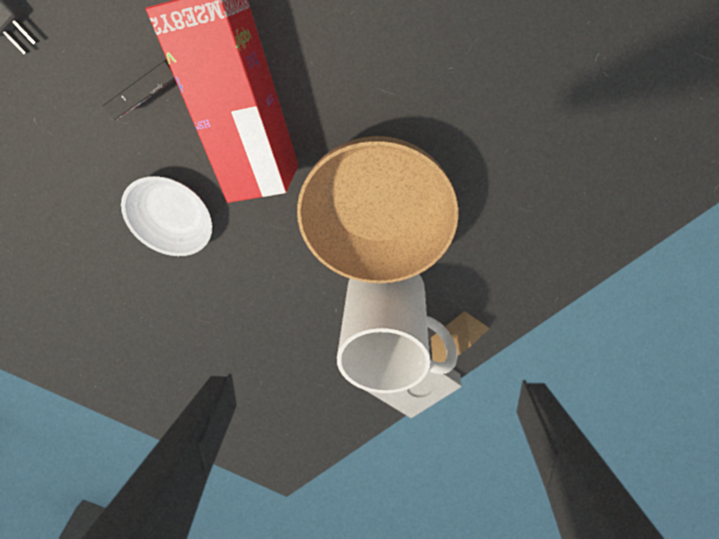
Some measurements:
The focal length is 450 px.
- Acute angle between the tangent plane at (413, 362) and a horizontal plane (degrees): 90°
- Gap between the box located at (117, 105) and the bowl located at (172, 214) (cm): 5.0 cm
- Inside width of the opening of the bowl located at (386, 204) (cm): 12.2 cm
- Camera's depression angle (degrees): 54°
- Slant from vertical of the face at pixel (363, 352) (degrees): 0°
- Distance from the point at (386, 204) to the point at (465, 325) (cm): 15.2 cm
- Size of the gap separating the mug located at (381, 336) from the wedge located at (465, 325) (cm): 0.6 cm
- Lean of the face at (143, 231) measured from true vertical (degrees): 32°
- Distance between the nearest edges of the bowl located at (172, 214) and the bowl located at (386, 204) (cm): 8.8 cm
